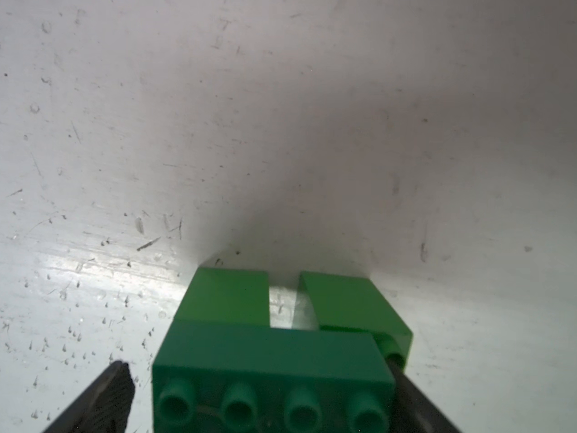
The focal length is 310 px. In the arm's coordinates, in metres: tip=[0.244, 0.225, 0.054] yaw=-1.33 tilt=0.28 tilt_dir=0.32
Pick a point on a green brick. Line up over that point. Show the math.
Green brick: at (268, 399)
Where the gripper would land: (254, 376)
Offset right in the image: about 0.004 m
Offset up in the image: about 0.009 m (measured in the arm's xy plane; from this camera angle, the point appears below the landing spot)
Image right, in the arm's axes = (cos(yaw), sin(yaw)) = (cos(-1.33), sin(-1.33)) = (0.238, -0.971)
Image up, in the arm's axes = (-sin(yaw), cos(yaw)) = (0.971, 0.238)
Move = offset right * image right + offset up * image up = 0.004 * (0.238, -0.971) + 0.009 * (0.971, 0.238) = (0.010, -0.002) m
Goal = tip + move = (0.244, 0.225) + (0.010, -0.002) = (0.254, 0.223) m
Distance to move = sqrt(0.010^2 + (-0.002)^2) = 0.010 m
Already lined up (within 0.02 m)? 0.010 < 0.02, so yes
